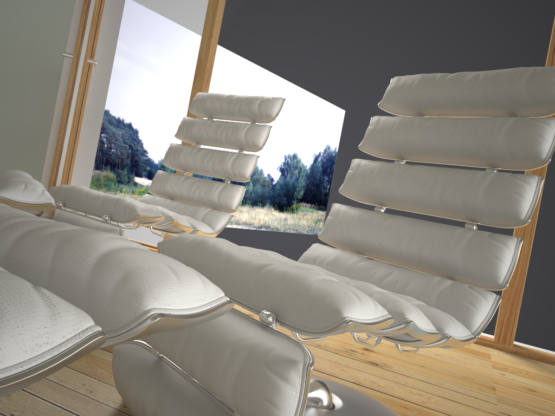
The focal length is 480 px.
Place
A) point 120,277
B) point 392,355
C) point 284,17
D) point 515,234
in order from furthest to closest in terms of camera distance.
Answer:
point 284,17
point 515,234
point 392,355
point 120,277

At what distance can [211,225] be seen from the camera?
2039 millimetres

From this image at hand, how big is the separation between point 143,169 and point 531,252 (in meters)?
18.0

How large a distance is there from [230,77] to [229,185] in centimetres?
97

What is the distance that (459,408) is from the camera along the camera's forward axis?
4.57ft

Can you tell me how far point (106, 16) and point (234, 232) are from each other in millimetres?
1894

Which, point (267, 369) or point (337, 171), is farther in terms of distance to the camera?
point (337, 171)

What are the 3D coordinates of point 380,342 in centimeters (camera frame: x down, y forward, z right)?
(29, 93, 20)

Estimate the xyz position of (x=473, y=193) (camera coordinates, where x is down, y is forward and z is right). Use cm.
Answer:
(0, 116, 47)

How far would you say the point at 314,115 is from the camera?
2.64 metres

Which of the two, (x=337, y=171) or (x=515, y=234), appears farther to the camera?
(x=337, y=171)

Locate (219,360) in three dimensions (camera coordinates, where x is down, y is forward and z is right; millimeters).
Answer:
(248, 713, -86)

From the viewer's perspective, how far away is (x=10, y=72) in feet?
11.0

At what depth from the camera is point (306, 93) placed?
105 inches

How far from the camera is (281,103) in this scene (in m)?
2.27

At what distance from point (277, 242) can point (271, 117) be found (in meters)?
0.76

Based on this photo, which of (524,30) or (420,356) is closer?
(420,356)

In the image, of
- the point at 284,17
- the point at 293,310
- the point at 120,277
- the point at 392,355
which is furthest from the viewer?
the point at 284,17

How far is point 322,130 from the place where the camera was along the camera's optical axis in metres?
2.61

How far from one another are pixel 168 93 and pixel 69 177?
1678 centimetres

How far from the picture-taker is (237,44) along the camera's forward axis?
285 centimetres

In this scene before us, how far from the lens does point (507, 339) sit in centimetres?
219

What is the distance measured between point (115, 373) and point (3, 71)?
10.2 feet
